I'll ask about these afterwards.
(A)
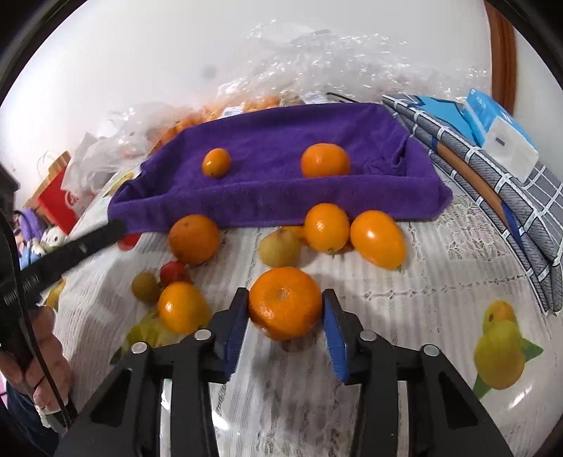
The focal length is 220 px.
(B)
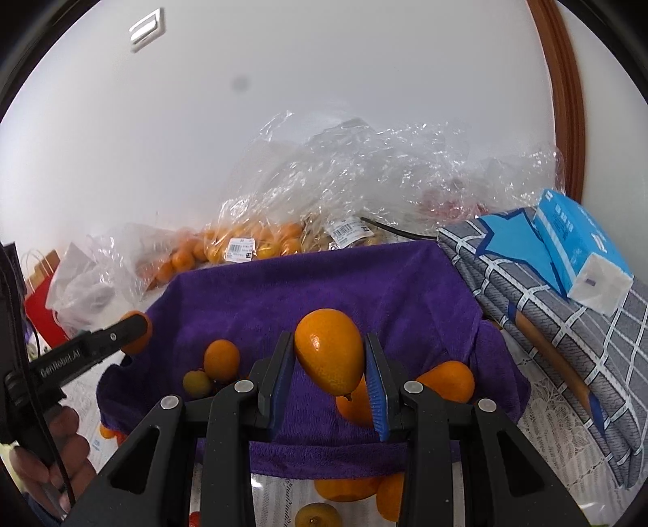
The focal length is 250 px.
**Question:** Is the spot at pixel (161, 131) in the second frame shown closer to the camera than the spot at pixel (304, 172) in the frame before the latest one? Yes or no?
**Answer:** No.

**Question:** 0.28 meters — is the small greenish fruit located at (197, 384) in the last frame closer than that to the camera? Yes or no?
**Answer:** Yes.

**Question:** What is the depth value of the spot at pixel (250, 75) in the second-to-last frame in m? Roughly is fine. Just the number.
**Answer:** 0.35

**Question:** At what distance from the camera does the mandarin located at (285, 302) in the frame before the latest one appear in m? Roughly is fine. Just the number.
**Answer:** 0.10

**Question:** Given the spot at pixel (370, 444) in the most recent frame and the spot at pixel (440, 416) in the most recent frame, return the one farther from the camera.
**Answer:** spot at pixel (370, 444) in the most recent frame

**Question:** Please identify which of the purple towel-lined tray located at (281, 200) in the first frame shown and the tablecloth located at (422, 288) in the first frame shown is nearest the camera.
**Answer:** tablecloth

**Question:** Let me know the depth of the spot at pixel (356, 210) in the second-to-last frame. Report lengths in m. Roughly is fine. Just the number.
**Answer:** 0.15

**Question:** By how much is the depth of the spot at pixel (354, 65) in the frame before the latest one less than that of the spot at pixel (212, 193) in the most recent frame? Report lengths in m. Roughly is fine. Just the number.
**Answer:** 0.10

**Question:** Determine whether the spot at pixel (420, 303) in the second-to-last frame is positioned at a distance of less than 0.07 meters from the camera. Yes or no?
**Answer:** No.

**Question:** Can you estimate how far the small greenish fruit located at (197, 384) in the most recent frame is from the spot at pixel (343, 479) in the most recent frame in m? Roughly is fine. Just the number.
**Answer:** 0.13

